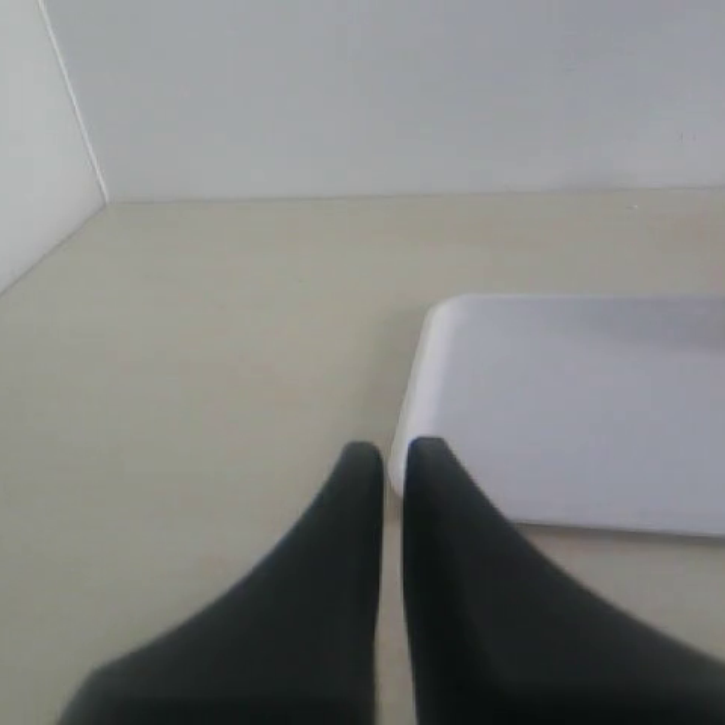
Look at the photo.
In which lateral direction, left or right, does the tray @ (632, 414) sit relative to the gripper?

right

Robot self-check: advance 4 inches in gripper direction; still short of the tray @ (632, 414)? Write 1 for yes and 0 for no.

1

